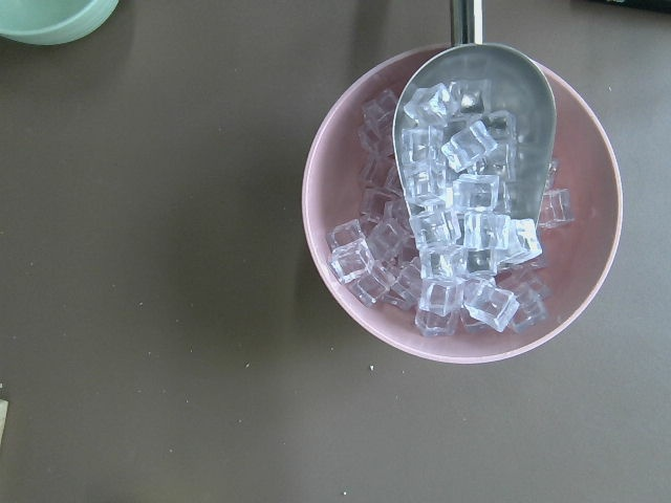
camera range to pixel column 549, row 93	11in.
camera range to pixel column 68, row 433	15in.
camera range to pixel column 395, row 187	14in.
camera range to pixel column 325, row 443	15in.
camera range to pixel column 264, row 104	16in.
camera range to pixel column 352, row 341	15in.
